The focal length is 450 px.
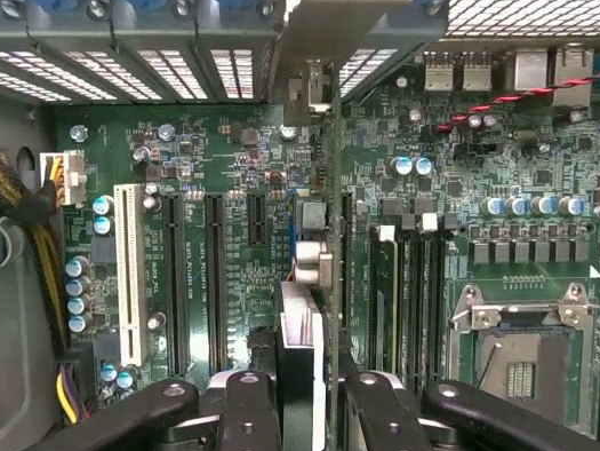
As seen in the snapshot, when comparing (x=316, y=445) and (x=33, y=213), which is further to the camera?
(x=33, y=213)

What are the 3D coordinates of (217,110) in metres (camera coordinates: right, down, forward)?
(-0.040, -0.055, 0.214)

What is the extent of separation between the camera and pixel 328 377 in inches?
4.83

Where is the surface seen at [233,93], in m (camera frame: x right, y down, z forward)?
(-0.028, -0.056, 0.188)

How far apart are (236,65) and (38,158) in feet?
0.395

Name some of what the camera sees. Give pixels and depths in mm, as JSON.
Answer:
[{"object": "gpu", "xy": [311, 310], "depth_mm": 134}, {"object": "motherboard", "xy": [250, 160], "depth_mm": 218}]

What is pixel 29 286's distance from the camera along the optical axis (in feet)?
0.634

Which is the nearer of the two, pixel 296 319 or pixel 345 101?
pixel 296 319

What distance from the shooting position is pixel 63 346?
0.703ft

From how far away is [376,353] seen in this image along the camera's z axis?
0.231 metres

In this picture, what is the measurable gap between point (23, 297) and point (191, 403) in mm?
130

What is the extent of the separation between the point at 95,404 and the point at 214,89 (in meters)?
0.160

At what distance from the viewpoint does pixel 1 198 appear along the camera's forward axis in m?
0.144

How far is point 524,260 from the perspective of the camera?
229mm

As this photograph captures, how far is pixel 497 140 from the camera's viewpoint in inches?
8.98

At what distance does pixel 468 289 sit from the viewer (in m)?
0.234

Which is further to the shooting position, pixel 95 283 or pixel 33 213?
pixel 95 283

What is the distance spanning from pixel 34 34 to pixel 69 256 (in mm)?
135
